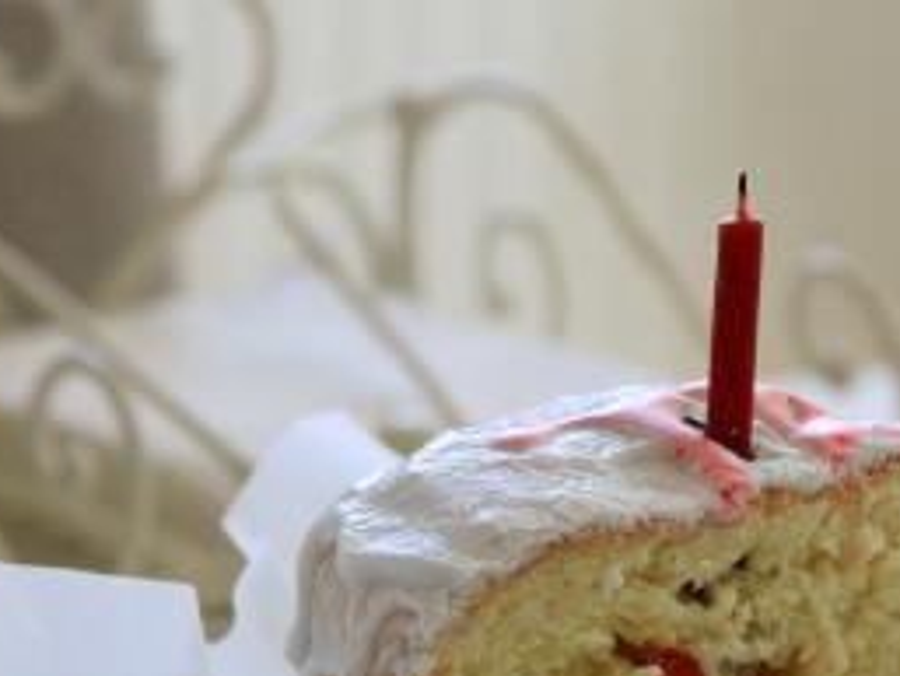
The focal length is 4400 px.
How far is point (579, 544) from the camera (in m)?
0.650
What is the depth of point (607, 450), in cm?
67.4
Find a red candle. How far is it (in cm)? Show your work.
Position in the image: (737, 327)
Edge pixels: (730, 450), (744, 176)
Size in pixels = sqrt((744 - 730)**2 + (450 - 176)**2) = 274 px
Actual size ~ 4.2 cm
Distance = focal length * actual size / size in pixels = 4400 * 4.2 / 274 = 67.4 cm
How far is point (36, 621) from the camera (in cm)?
71.3
